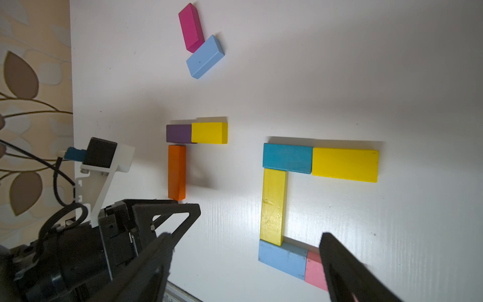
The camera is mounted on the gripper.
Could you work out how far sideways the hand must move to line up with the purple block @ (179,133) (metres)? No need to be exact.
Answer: Measured left/right from the fingertips, the purple block @ (179,133) sits 0.11 m left.
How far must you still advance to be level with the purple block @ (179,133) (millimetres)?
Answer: The axial distance from the jaws to the purple block @ (179,133) is 201 mm.
